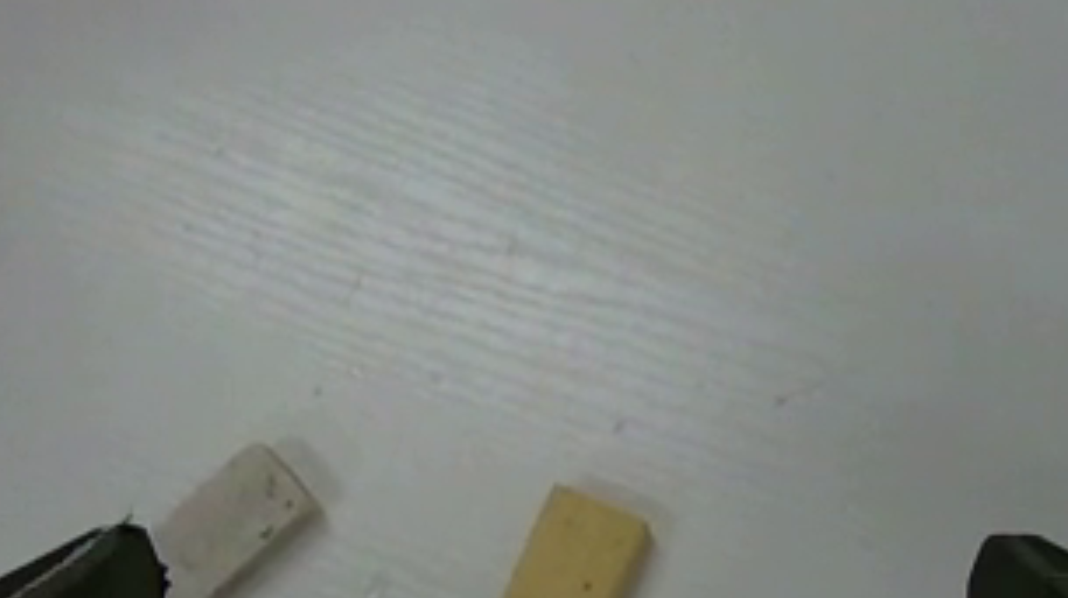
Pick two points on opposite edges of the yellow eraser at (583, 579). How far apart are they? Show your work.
Physical size ~ 2.3 cm
Edge pixels: (524, 553), (624, 597)
Apparent size = sqrt((624 - 524)**2 + (597 - 553)**2) = 109 px
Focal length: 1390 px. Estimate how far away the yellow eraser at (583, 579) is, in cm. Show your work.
Depth = focal length * physical size / apparent size = 1390 * 2.3 / 109 = 29.3 cm
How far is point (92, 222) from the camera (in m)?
0.334
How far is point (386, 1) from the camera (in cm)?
34.0
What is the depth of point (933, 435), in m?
0.296
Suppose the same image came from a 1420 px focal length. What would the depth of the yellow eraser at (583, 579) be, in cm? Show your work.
Depth = focal length * physical size / apparent size = 1420 * 2.3 / 109 = 30.0 cm
